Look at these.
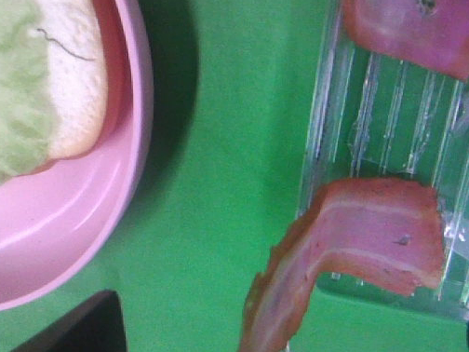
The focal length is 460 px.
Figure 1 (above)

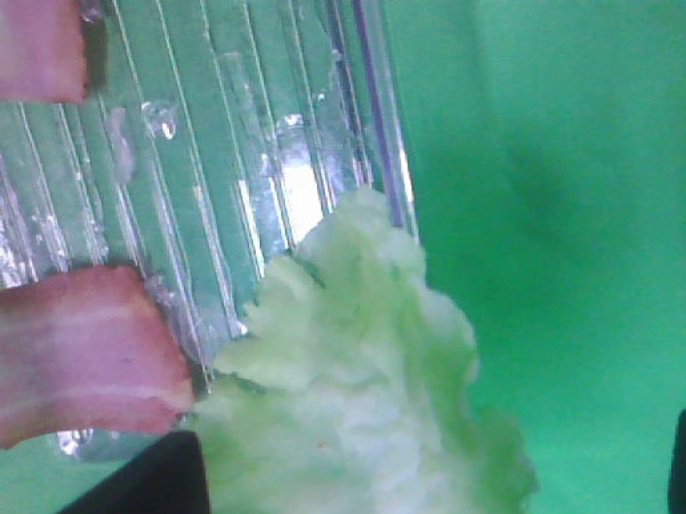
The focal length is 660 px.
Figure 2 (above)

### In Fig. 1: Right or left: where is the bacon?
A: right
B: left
A

